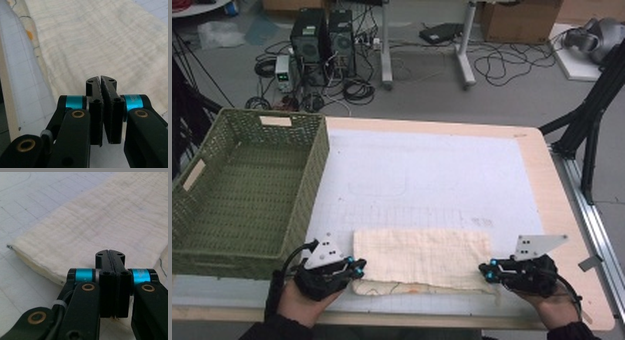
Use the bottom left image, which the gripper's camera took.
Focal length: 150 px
Which one is more distant from the lens: pixel (36,259) or the cloth @ (112,217)? Reply in plain English. My answer is the cloth @ (112,217).
For this image, determine the depth of pixel (151,208). (Unit: millimeters) Roughly is fine. Reply in plain English. It's roughly 225 millimeters from the lens.
How far away from the viewer does pixel (134,182) sit? (Unit: millimeters) Roughly is fine. Reply in plain English. It's 266 millimeters away.
